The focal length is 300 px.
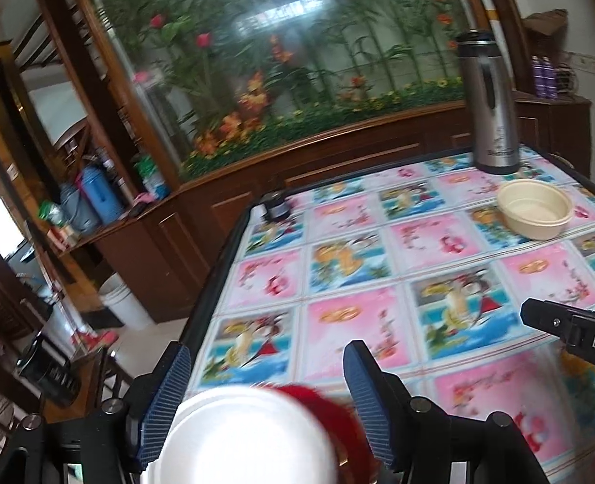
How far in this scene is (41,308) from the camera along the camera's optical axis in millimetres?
2517

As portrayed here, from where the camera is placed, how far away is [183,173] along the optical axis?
1498 mm

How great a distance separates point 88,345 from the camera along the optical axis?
178.6 centimetres

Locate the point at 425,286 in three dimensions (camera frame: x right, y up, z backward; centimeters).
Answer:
(17.3, -5.6, -37.2)

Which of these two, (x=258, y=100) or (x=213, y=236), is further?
(x=213, y=236)

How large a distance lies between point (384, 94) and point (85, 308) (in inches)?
96.99

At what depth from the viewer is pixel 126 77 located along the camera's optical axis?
118.3cm

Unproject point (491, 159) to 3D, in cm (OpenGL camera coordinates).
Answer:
(42.2, 18.6, -53.2)

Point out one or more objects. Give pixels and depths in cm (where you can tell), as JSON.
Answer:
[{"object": "cream bowl", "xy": [534, 210]}, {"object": "white bowl", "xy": [242, 479], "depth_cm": 18.7}, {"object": "table", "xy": [378, 261], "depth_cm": 45.1}, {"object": "steel flask", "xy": [488, 101], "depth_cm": 45.0}, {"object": "red plate", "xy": [329, 416], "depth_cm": 23.0}]

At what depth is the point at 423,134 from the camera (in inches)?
50.07

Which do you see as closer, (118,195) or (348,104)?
(348,104)

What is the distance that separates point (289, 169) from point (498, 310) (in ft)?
4.000

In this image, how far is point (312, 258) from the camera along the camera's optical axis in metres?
0.515

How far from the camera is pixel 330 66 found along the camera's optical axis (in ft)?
4.039

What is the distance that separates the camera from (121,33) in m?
1.079

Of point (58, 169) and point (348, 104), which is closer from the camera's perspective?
point (348, 104)

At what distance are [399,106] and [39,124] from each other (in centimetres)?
238.4

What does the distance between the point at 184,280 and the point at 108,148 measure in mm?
879
